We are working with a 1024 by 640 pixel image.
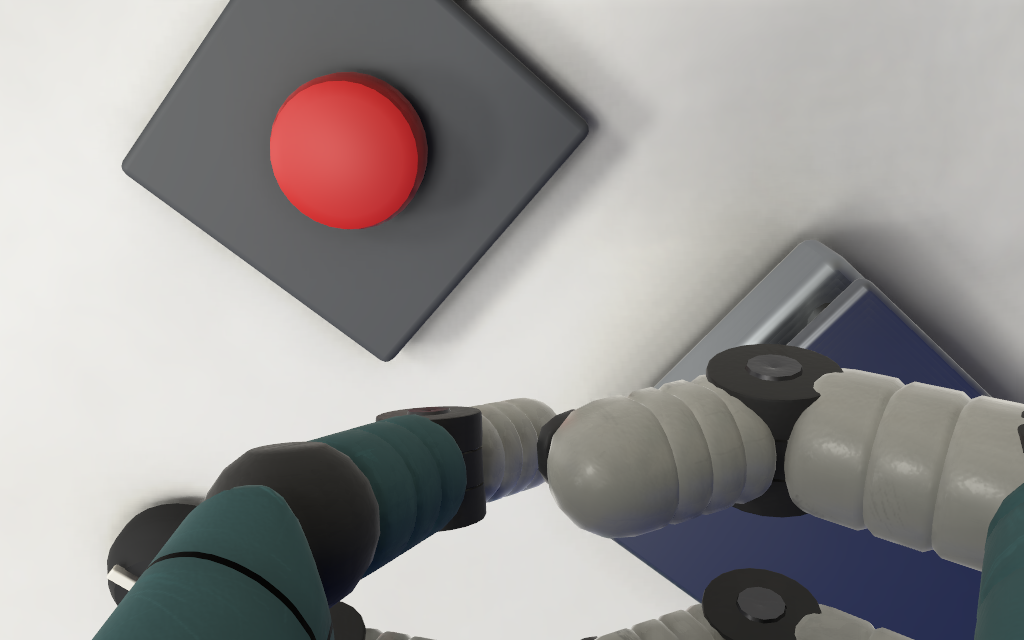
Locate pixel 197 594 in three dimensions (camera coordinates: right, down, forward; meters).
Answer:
(-0.025, 0.022, 0.060)

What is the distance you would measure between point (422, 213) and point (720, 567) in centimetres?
17.0

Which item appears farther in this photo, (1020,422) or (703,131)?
(703,131)

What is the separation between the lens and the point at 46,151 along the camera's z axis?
27.9 centimetres

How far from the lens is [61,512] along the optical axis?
1.104 feet

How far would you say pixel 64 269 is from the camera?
0.30 m

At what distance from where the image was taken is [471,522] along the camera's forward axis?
0.362 feet

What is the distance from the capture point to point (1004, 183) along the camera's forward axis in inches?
11.46

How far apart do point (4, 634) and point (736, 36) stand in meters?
0.42

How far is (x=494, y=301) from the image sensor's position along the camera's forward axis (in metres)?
0.30

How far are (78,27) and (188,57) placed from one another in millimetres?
38

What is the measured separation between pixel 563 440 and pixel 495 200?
194 mm

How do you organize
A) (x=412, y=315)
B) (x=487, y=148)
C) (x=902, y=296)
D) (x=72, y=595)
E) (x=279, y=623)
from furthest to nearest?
(x=72, y=595) > (x=902, y=296) > (x=412, y=315) > (x=487, y=148) > (x=279, y=623)

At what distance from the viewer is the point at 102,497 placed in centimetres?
33.4

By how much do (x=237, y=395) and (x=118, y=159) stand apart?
10.3cm

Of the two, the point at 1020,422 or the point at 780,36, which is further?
the point at 780,36

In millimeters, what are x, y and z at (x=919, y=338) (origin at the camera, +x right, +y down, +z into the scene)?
(133, 6, 246)

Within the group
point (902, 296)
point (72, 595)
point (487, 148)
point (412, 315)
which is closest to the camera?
point (487, 148)

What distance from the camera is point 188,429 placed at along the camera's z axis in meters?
0.32

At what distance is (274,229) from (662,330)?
0.16 m

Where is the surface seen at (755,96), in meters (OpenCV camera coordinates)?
(0.090, -0.082, 0.277)

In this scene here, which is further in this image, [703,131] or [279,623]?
[703,131]

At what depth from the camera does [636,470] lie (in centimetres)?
8.2
